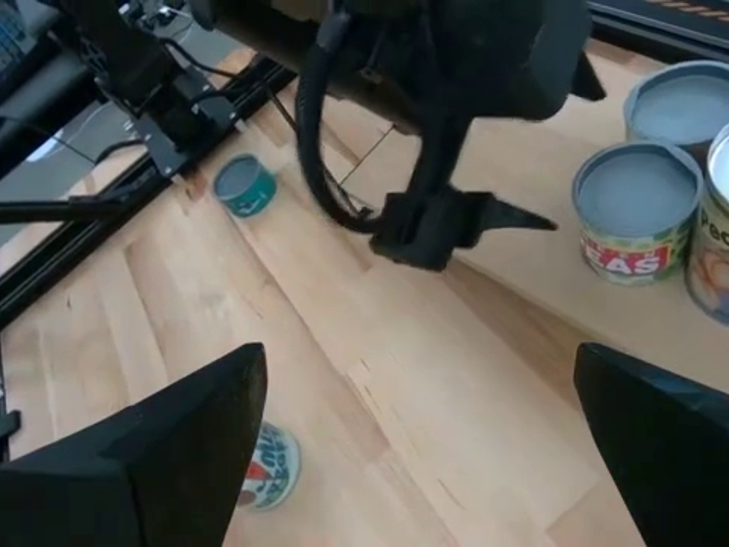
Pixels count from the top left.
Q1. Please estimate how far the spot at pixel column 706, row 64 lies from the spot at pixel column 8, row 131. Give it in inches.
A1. ~38.9 inches

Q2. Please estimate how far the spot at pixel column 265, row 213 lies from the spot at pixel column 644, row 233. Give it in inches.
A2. ~15.5 inches

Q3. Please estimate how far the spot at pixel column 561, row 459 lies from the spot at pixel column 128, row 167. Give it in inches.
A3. ~25.5 inches

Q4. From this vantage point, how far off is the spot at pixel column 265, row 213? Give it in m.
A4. ~0.547 meters

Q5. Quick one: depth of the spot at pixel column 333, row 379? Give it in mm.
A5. ~403 millimeters

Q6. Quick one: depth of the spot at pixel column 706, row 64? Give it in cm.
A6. ~28.0 centimeters

